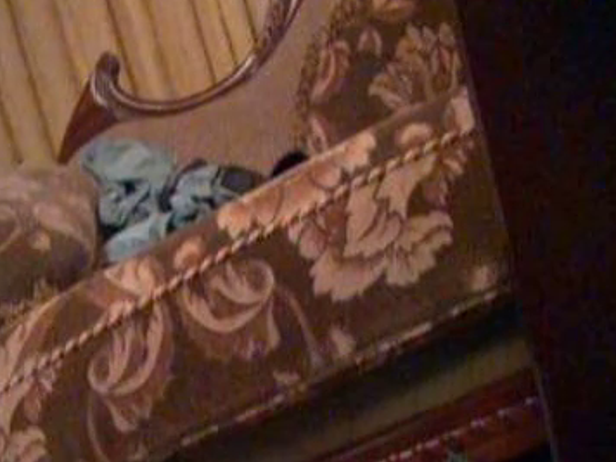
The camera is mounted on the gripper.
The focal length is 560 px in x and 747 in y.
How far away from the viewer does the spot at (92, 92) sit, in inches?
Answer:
68.9 in
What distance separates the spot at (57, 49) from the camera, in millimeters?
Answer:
2362 mm
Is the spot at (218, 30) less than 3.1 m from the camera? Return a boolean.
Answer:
true
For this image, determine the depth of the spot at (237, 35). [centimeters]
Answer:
230.4 cm
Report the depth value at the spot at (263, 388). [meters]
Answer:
0.737 m
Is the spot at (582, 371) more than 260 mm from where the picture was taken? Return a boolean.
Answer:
true
